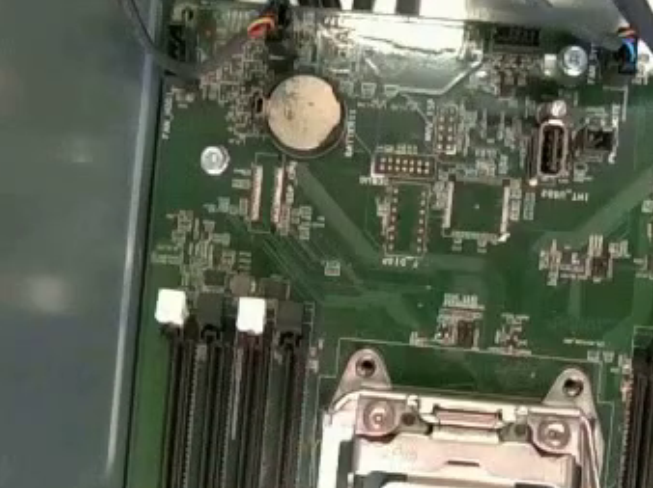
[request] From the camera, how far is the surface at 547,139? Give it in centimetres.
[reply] 19.5
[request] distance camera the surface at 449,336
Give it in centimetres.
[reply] 20.6
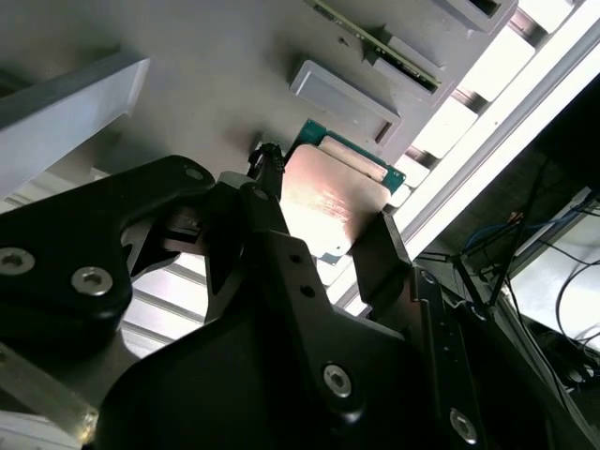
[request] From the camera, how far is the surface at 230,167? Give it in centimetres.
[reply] 21.9
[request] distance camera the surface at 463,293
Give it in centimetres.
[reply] 111.7
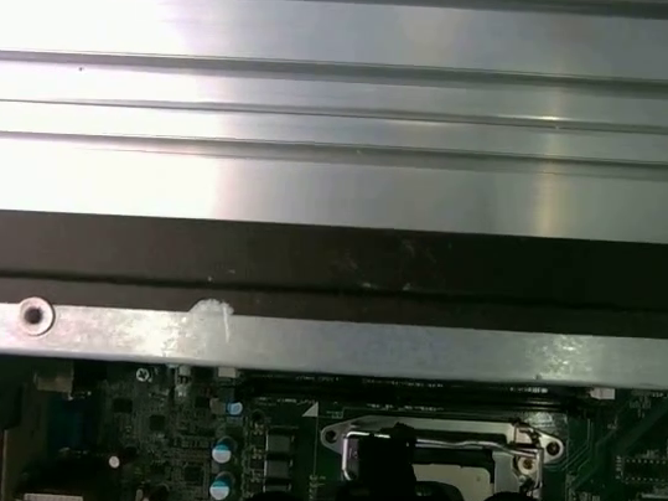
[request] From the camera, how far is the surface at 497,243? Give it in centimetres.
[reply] 6.0
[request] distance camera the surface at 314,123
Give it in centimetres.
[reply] 23.8
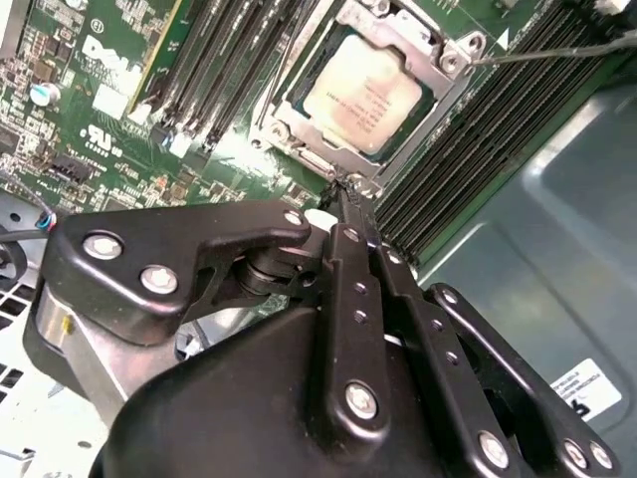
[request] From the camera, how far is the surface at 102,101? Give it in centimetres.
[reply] 18.3
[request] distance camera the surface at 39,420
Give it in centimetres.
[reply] 17.4
